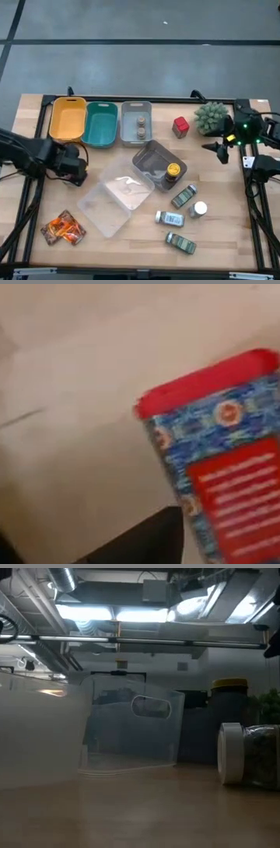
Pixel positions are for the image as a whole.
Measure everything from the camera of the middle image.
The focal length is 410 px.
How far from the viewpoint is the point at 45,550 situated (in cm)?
21.0

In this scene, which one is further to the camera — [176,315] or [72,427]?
[72,427]

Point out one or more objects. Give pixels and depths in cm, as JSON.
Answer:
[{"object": "tin", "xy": [246, 508], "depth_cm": 13.6}]

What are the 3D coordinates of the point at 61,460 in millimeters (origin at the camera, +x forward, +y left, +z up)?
(200, 34, -17)

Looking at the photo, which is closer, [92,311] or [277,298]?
[277,298]

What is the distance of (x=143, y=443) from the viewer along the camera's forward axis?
188 mm

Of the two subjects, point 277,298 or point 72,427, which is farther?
point 72,427

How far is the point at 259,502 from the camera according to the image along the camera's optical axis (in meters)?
0.134

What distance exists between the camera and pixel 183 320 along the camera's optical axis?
175 millimetres

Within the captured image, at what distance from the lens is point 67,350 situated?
191 mm

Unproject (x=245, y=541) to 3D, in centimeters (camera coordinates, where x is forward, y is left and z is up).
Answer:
(13.7, -3.6, -4.1)

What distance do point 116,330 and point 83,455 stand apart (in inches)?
2.25

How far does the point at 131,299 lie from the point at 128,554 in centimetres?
12.7

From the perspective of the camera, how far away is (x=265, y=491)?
0.438ft

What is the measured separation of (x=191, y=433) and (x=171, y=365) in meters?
0.050

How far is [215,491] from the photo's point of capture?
0.138m

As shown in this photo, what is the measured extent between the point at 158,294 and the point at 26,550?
0.440 ft

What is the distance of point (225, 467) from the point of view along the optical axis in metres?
0.136
